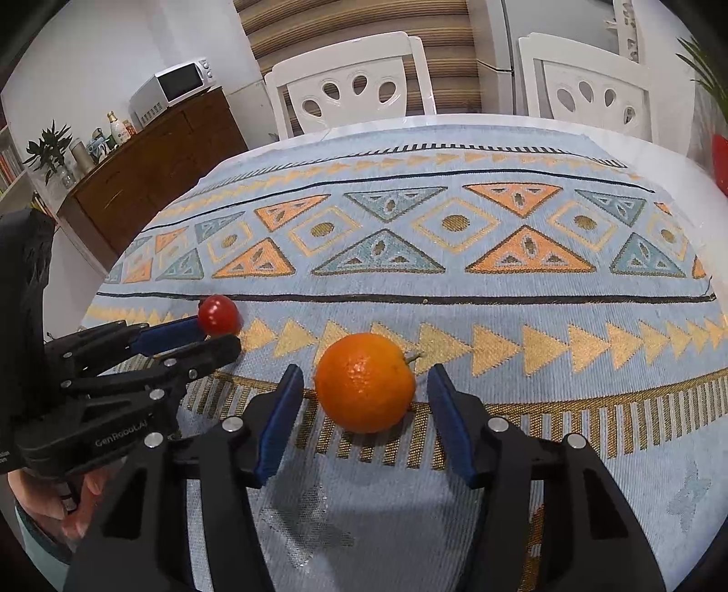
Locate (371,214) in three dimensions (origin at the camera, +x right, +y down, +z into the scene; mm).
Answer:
(6, -66, 209)

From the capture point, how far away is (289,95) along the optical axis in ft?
1.724

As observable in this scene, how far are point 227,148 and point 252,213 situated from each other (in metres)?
1.574

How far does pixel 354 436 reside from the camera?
11.6 centimetres

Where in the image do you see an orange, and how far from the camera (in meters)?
(364, 381), 0.097 meters

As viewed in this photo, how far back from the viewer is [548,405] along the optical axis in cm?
10.0

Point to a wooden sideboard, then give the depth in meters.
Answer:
(150, 168), 0.918 meters

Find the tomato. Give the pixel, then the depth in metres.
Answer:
(219, 314), 0.158 metres

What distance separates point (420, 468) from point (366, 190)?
0.692ft

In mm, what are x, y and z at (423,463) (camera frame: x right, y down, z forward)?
(25, 68, 102)

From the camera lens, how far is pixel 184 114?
3.321ft

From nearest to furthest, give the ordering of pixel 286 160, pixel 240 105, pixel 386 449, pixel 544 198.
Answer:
pixel 386 449
pixel 544 198
pixel 286 160
pixel 240 105

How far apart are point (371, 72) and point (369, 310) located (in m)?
0.577

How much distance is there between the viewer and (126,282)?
27.0 cm

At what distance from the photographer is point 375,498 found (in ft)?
0.316

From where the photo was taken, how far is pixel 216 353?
0.139 m

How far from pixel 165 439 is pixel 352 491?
0.257ft

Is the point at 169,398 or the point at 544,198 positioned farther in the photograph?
the point at 544,198

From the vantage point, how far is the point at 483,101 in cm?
103.1

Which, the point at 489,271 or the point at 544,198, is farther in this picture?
the point at 544,198
